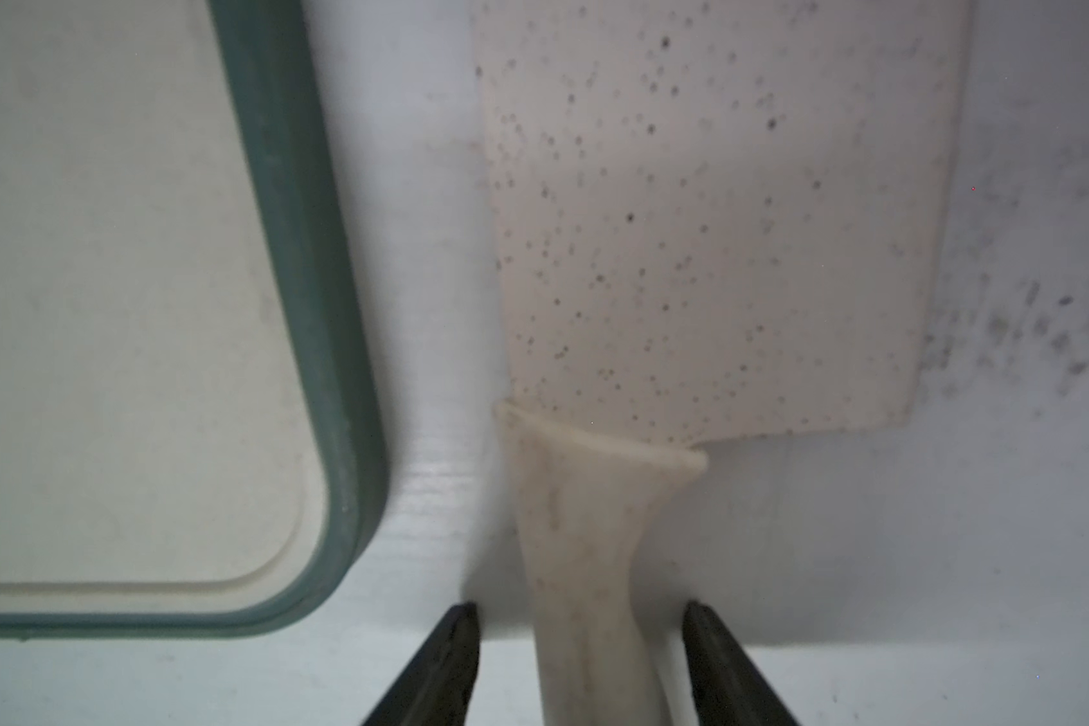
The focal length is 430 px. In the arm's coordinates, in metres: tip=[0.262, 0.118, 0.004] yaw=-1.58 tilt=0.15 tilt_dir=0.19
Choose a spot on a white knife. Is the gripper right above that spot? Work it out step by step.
White knife: at (583, 579)
Where the gripper would land: (568, 631)
Offset right in the picture: about 0.003 m
Offset up in the picture: about 0.022 m
Picture right, in the arm's axes = (cos(yaw), sin(yaw)) = (cos(-1.58), sin(-1.58)) = (-0.009, -1.000)
Picture up, in the arm's axes = (-sin(yaw), cos(yaw)) = (1.000, -0.009)
Move = offset right * picture right + offset up * picture up = 0.003 * (-0.009, -1.000) + 0.022 * (1.000, -0.009) = (0.022, -0.003) m
Goal = tip + move = (0.262, 0.118) + (0.022, -0.003) = (0.284, 0.115) m
Length of the move = sqrt(0.022^2 + (-0.003)^2) = 0.022 m
Lined up (within 0.02 m)? 0.022 >= 0.02, so no
